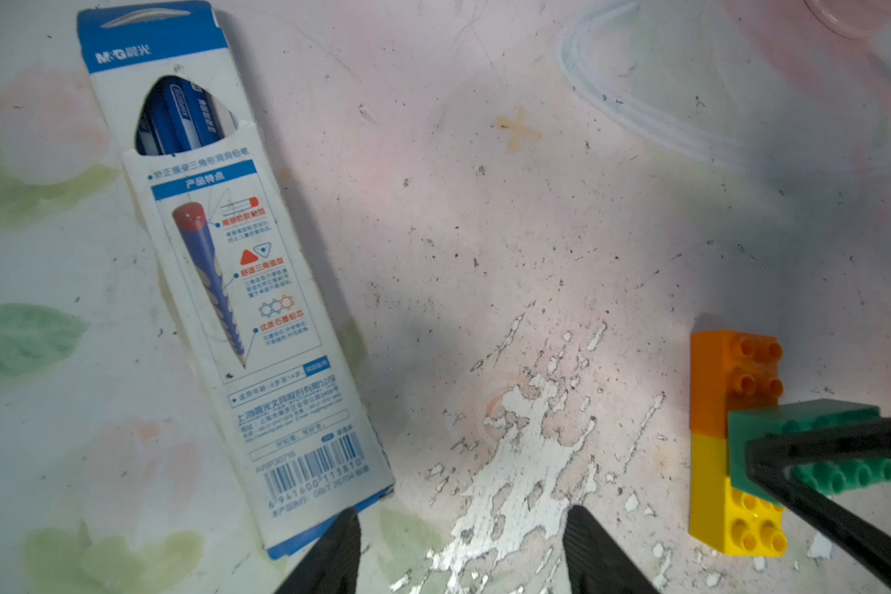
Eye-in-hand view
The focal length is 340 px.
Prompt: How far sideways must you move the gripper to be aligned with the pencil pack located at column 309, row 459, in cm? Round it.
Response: 6 centimeters to the left

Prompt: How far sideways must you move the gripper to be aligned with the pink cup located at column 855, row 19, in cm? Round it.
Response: 25 centimeters to the right

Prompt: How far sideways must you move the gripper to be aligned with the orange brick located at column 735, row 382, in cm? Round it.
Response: 13 centimeters to the right

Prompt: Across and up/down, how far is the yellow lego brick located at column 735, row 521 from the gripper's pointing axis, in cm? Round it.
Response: 12 centimeters to the right, 6 centimeters down

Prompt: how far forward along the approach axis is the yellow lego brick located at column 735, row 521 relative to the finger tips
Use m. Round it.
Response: ~0.03 meters

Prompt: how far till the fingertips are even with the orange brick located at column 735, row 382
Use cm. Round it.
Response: ~6 centimeters

